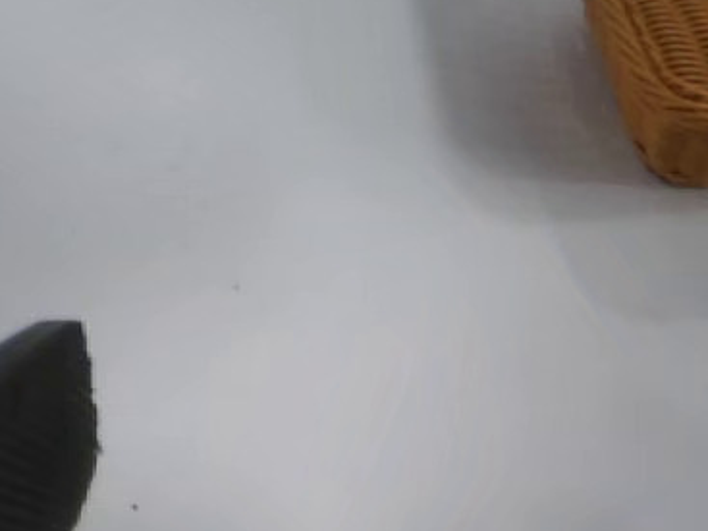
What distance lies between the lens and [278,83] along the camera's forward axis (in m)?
0.478

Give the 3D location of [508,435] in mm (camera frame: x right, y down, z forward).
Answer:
(59, 64, 384)

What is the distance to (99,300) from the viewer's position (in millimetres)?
411

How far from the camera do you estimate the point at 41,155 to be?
45.1 cm

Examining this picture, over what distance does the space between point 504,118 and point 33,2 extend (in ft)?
0.793

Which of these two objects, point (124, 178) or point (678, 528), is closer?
point (678, 528)

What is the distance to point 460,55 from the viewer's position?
49.3cm

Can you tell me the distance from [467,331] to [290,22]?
0.194 metres

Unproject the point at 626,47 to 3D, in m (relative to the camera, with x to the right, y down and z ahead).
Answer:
(0.110, -0.088, 0.394)

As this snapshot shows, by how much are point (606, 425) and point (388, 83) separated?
0.195m

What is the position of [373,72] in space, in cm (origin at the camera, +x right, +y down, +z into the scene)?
(0.9, -9.5, 48.5)

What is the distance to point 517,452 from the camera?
38.0cm

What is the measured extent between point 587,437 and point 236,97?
0.734 feet

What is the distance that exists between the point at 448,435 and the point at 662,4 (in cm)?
27.1

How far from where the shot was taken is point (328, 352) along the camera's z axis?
1.316 feet

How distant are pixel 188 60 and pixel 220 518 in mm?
226

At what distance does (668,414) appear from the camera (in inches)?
15.34

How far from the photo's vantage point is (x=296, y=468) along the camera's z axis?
37.5 cm

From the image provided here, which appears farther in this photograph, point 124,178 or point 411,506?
point 124,178

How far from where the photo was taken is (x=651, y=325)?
41.1cm

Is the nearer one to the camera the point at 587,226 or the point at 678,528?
the point at 678,528
